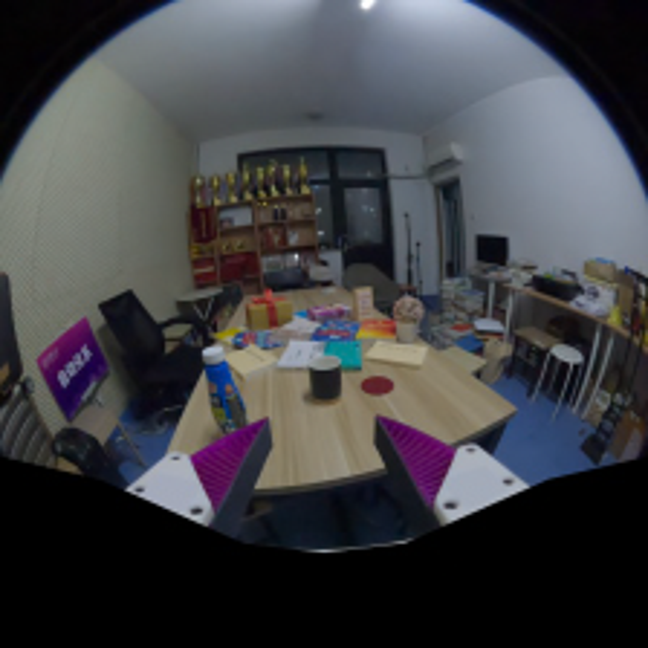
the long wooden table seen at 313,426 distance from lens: 530 millimetres
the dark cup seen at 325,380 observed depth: 585 millimetres
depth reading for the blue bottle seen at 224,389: 431 millimetres
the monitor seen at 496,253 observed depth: 2403 millimetres
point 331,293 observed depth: 1922 millimetres
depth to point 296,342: 965 millimetres
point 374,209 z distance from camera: 3780 millimetres
